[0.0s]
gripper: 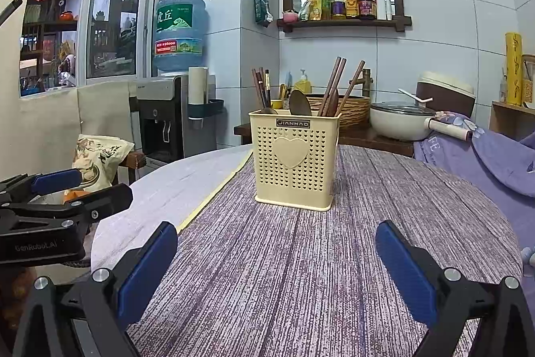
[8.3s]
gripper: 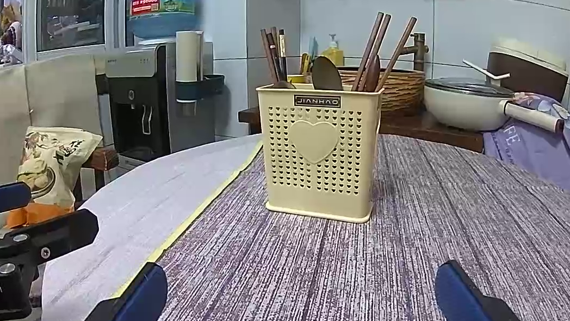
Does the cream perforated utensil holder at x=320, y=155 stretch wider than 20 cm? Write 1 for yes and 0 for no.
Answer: 0
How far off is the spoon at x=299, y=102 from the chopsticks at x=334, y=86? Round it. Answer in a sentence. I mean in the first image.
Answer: The real-world distance between the chopsticks at x=334, y=86 and the spoon at x=299, y=102 is approximately 7 cm.
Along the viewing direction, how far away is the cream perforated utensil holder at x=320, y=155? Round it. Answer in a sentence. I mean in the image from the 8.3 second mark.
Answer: From where the picture was taken, the cream perforated utensil holder at x=320, y=155 is about 38 cm away.
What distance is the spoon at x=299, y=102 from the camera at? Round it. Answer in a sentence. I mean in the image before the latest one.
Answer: The depth at the spoon at x=299, y=102 is 42 cm.
